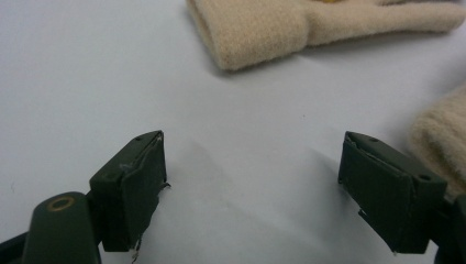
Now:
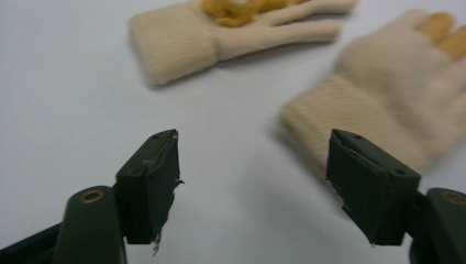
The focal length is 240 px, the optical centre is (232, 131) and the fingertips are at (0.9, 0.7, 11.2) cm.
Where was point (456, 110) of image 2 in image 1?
out of view
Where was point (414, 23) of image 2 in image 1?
out of view
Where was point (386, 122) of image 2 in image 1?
out of view
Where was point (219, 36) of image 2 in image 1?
[315, 12]
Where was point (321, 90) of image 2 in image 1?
out of view
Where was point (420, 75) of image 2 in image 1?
out of view
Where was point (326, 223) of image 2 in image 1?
out of view
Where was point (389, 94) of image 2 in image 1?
out of view
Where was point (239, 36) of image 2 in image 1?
[341, 14]
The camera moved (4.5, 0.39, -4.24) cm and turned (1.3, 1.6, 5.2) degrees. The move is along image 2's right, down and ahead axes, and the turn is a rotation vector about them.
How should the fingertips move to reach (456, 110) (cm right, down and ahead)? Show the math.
In image 1: out of view, so can't triangulate
Depth ≈ 14.6 cm
Right of the camera ≈ 13.8 cm
Down from the camera ≈ -1.3 cm
Offset = (right, down, depth) − fingertips = (13.8, -1.3, 14.6) − (0.9, 0.7, 11.2) = (12.9, -2.0, 3.4) cm
Would closing now pinch that exact spot? no
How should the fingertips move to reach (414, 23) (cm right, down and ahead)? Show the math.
In image 1: out of view, so can't triangulate
Depth ≈ 17.3 cm
Right of the camera ≈ 13.3 cm
Down from the camera ≈ -7.9 cm
Offset = (right, down, depth) − fingertips = (13.3, -7.9, 17.3) − (0.9, 0.7, 11.2) = (12.4, -8.6, 6.1) cm
Would closing now pinch that exact spot? no
